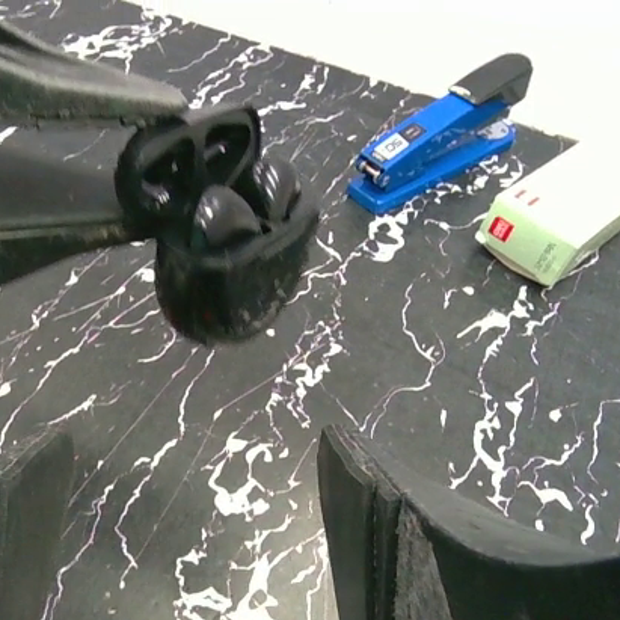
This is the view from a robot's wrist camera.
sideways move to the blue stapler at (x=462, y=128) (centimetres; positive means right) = 17.1
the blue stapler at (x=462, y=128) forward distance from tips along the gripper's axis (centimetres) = 29.1
